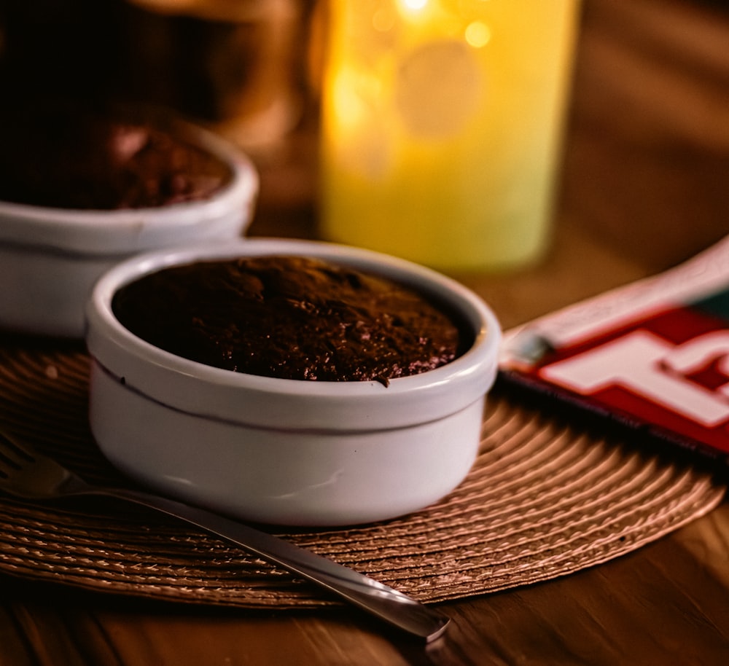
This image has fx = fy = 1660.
Between the surface at (78, 425) and the white ceramic ramekin at (288, 417), the greater distance from the camera belongs to the surface at (78, 425).
The depth of the chocolate dessert at (290, 320) is 42.1 cm.
The estimated distance from the white ceramic ramekin at (288, 417) to the chocolate dessert at (290, 320) is 3.8 cm.
From where the picture was taken, the surface at (286, 364) is about 40.5 cm away.
